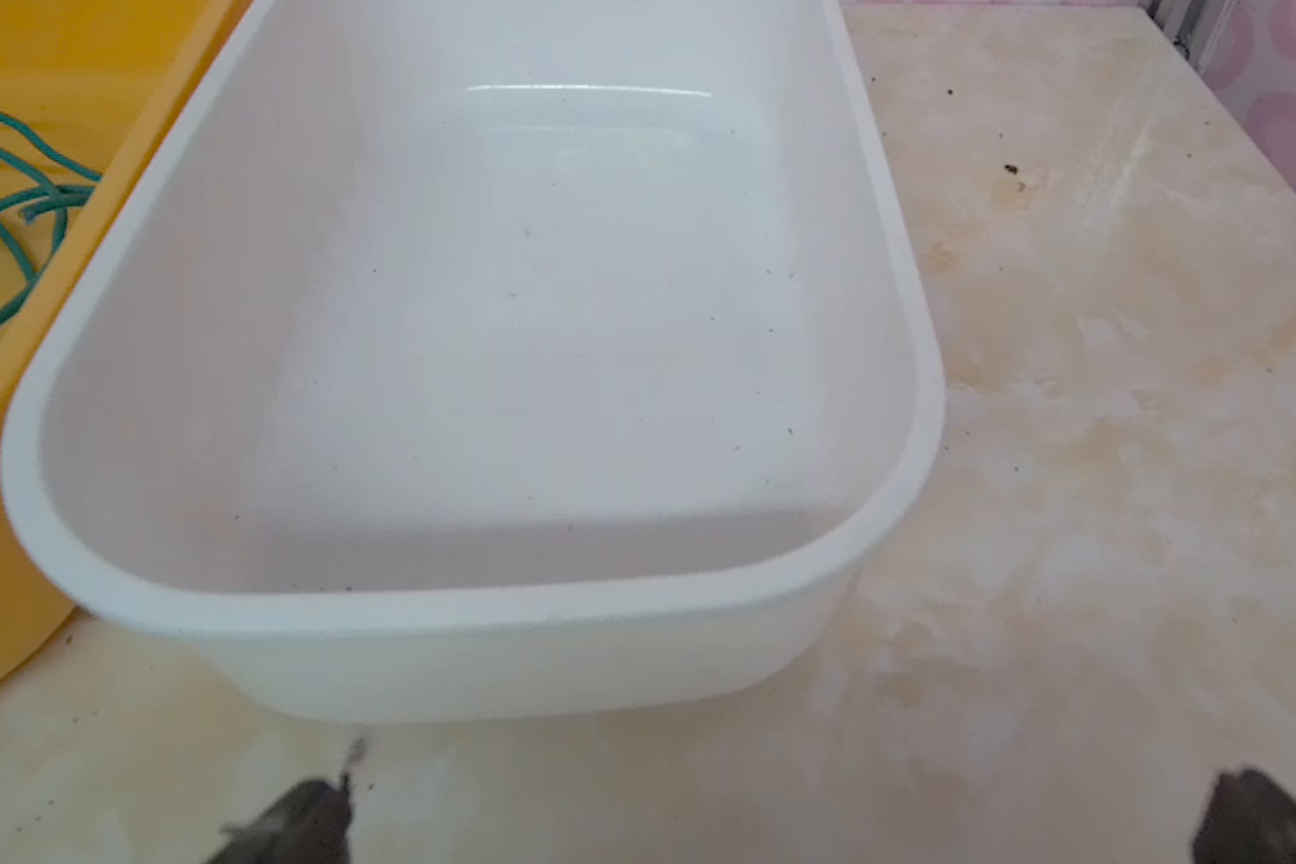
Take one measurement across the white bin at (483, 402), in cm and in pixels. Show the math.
Actual span ≈ 16.1 cm
Edges: (61, 312), (925, 312)
Span in the image = 925 - 61 = 864 px
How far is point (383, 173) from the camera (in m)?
0.285
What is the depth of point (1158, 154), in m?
0.349
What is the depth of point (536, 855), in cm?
16.8
